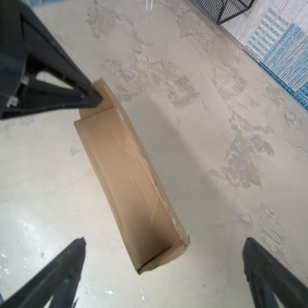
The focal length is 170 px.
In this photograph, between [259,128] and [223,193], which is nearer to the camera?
[223,193]

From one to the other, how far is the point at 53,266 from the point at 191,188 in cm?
28.4

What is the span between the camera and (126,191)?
0.16 m

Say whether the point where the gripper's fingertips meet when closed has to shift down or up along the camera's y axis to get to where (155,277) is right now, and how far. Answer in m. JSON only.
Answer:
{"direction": "down", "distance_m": 0.135}

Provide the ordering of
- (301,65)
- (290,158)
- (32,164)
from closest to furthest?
1. (32,164)
2. (290,158)
3. (301,65)

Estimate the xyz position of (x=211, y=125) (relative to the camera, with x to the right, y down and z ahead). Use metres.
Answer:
(0.132, -0.063, 0.393)

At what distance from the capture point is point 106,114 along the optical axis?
0.18 meters

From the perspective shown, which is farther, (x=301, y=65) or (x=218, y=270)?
(x=301, y=65)

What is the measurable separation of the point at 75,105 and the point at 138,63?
31.6 cm

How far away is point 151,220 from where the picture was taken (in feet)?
0.51

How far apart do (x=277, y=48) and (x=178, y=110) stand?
34.6 centimetres

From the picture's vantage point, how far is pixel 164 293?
0.893 ft

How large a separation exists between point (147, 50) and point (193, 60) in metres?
0.12

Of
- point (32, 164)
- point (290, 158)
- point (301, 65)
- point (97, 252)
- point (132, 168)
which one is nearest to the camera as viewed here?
point (132, 168)

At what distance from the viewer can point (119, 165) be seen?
0.17 meters

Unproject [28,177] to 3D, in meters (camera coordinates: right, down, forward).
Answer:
(-0.213, 0.038, 0.310)

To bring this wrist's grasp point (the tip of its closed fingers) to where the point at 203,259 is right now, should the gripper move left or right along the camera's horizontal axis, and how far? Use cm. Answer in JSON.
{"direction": "right", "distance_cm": 8.1}

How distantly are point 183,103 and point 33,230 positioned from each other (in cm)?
36.2

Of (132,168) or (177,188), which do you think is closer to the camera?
(132,168)

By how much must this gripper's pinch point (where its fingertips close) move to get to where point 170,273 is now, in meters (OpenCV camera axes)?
(0.024, 0.131, 0.188)

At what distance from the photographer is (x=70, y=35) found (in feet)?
1.43

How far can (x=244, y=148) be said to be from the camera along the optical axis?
382mm

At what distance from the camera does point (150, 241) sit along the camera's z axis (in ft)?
0.49

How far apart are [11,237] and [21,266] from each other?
0.04 m

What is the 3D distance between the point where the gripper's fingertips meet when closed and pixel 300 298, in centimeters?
5.9

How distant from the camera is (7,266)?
0.27m

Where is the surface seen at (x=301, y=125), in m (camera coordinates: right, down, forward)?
(0.382, -0.069, 0.426)
